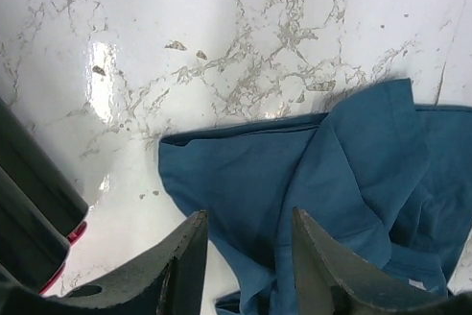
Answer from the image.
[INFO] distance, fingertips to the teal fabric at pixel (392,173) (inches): 10
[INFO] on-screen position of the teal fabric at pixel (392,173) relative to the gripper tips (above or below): above
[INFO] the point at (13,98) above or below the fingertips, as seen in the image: above
